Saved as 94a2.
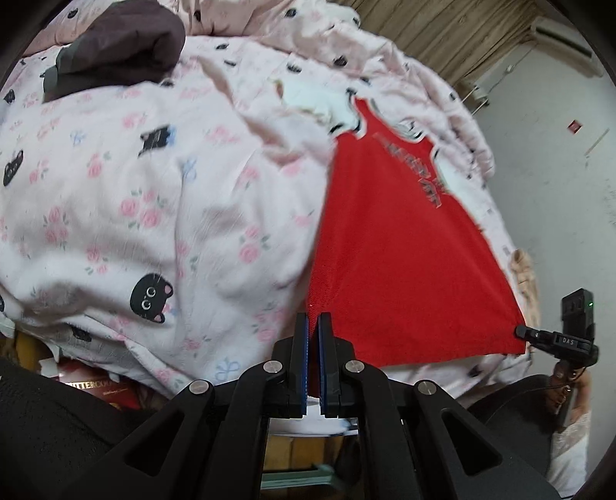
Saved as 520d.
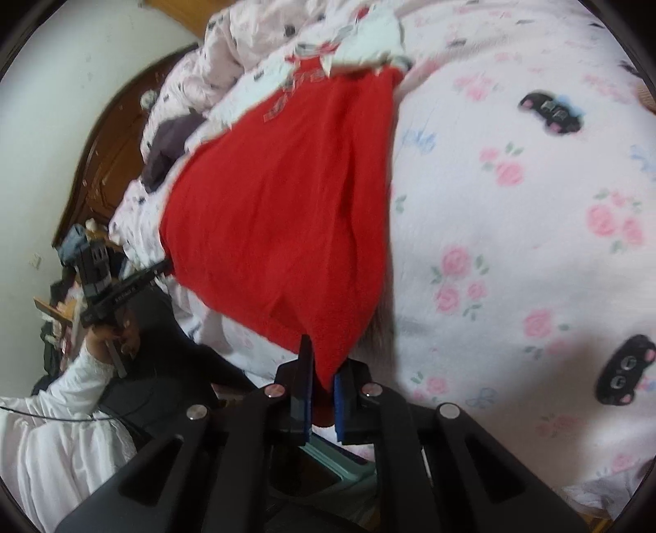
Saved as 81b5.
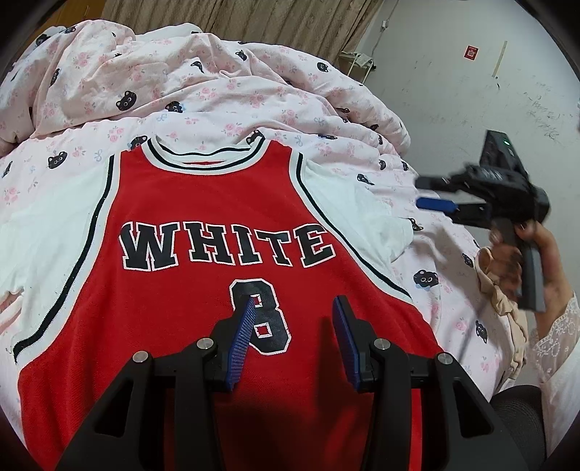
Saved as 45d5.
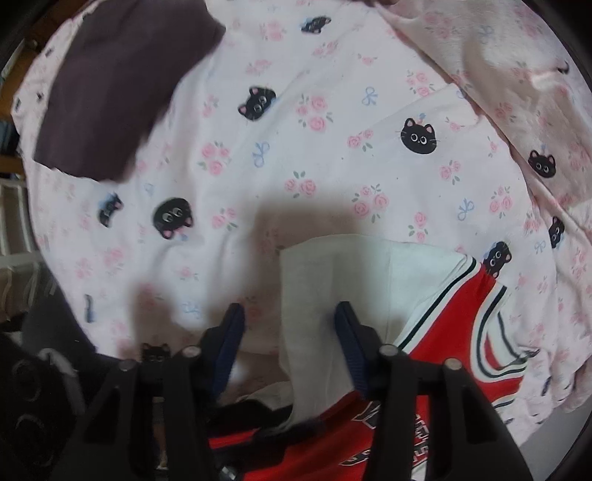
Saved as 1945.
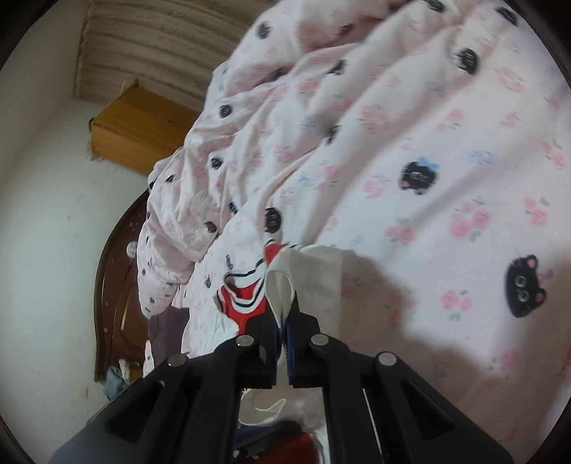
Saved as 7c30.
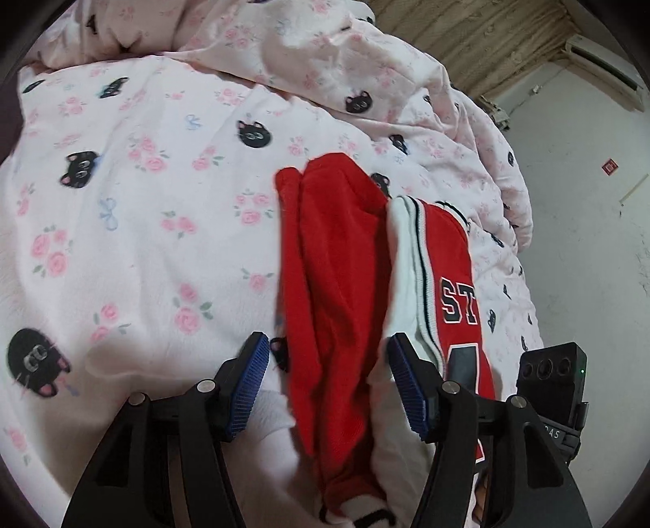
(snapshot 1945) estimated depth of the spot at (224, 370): 0.06 m
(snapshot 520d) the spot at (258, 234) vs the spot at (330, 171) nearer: the spot at (330, 171)
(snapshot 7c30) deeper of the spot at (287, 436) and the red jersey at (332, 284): the red jersey at (332, 284)
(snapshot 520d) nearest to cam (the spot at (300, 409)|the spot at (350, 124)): the spot at (300, 409)
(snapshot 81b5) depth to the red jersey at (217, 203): 0.18 m
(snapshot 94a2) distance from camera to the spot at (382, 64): 0.40 m
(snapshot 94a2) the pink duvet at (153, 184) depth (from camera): 0.12 m
